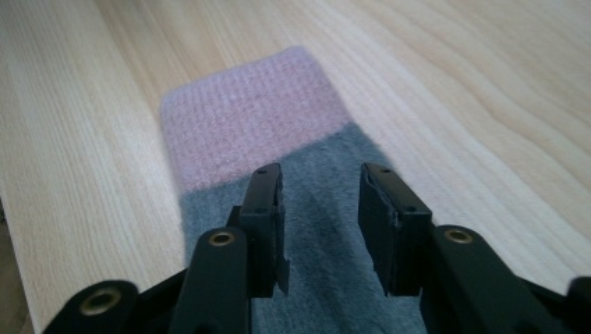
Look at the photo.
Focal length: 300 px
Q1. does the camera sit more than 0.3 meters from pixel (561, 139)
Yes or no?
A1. no

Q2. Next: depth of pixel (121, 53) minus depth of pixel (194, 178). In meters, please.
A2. Something like 0.030 meters.

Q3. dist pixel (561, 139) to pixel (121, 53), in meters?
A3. roughly 0.235 meters

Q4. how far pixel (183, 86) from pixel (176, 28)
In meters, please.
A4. Around 0.043 meters.

